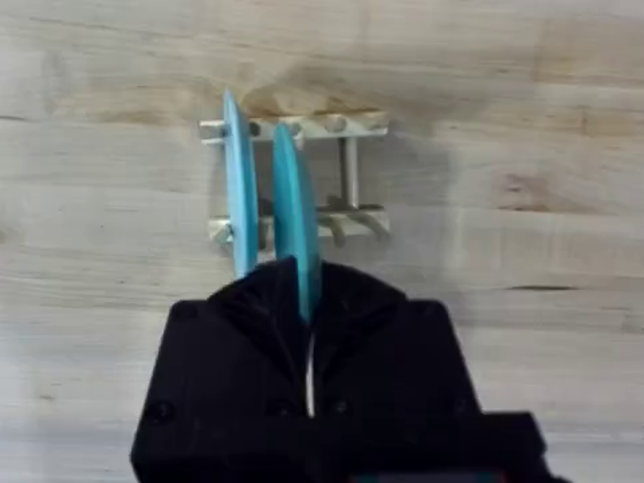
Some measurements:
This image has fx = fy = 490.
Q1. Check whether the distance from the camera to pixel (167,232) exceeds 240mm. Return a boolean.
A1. True

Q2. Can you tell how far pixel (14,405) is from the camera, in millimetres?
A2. The camera is 373mm from pixel (14,405).

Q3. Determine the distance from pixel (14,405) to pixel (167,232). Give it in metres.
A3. About 0.185m apart.

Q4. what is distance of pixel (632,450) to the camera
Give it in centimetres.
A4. Roughly 41.5cm.

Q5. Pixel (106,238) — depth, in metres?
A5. About 0.350m.

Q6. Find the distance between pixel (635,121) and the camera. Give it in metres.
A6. 0.356m or so.

